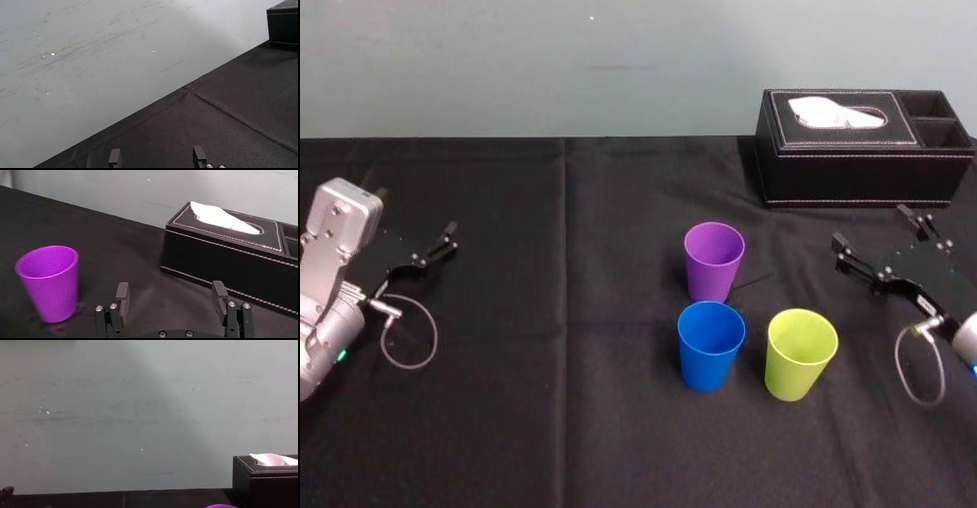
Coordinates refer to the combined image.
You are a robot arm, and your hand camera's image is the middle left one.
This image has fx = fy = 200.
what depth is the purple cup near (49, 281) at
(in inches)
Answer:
~8.5 in
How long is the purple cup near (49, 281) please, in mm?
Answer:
~97 mm
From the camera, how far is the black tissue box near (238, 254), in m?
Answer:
~0.288 m
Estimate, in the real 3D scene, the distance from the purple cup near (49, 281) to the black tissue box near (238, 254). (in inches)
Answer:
~9.6 in
